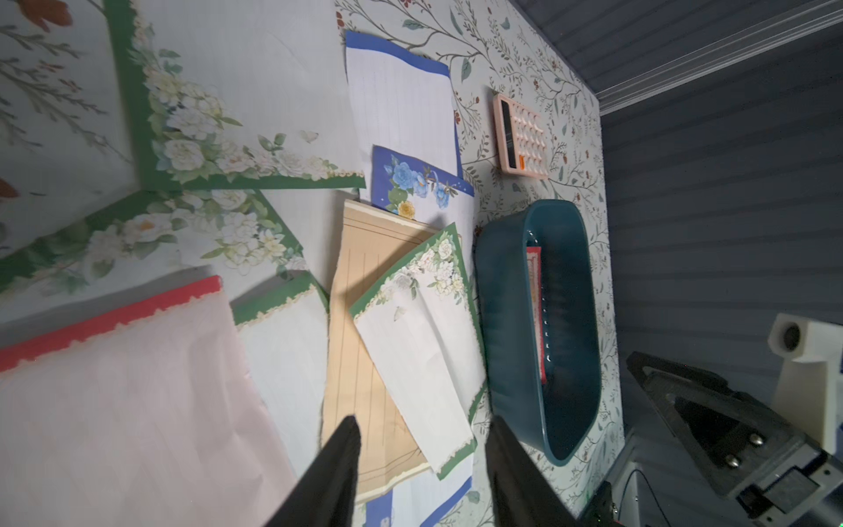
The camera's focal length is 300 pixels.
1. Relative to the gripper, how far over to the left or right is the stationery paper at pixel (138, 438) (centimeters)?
12.6 left
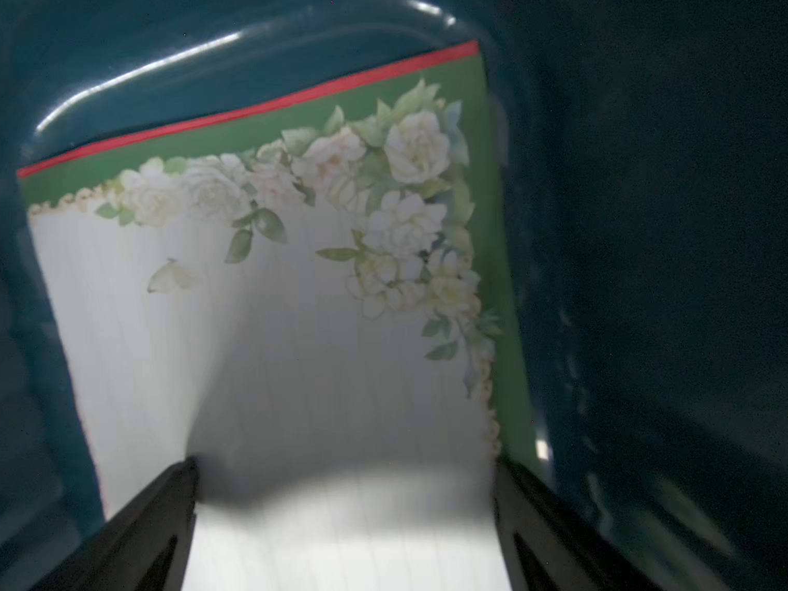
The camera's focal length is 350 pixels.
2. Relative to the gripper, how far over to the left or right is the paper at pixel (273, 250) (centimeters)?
2.0 left
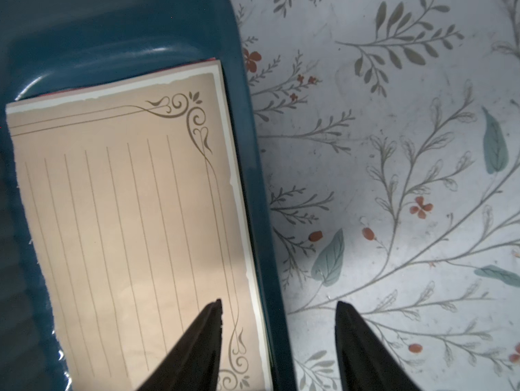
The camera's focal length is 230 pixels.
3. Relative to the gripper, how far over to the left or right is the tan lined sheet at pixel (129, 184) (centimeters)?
8.7 left
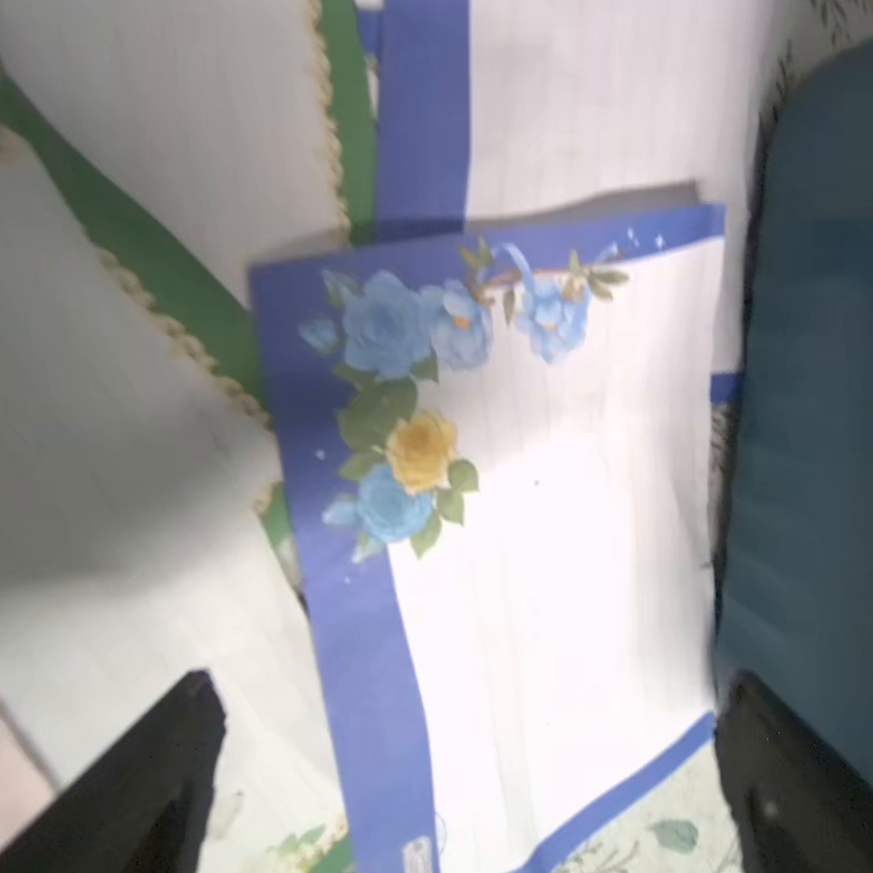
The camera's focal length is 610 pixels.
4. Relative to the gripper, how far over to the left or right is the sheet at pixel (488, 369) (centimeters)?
0.5 right
